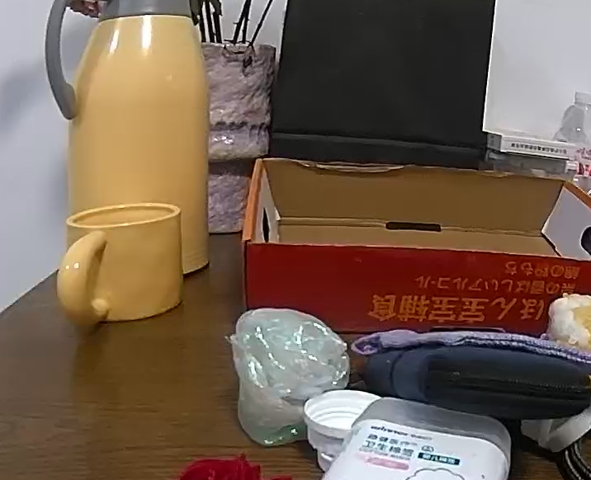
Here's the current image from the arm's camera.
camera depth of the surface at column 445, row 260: 41 cm
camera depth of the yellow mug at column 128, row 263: 46 cm
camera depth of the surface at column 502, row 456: 21 cm
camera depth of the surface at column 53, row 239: 91 cm
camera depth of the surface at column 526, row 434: 28 cm
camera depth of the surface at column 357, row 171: 62 cm
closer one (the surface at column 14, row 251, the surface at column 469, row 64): the surface at column 469, row 64
